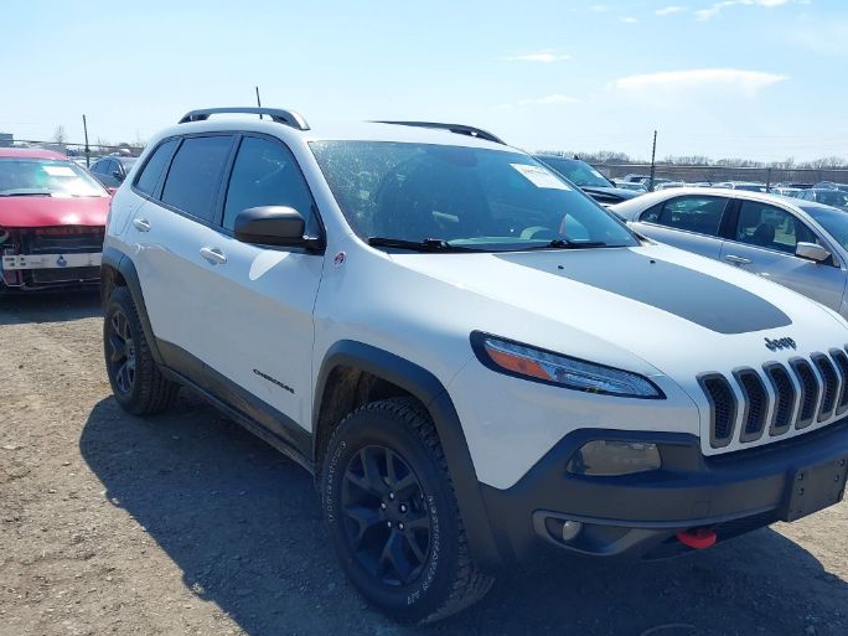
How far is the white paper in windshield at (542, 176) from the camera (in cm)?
401.6
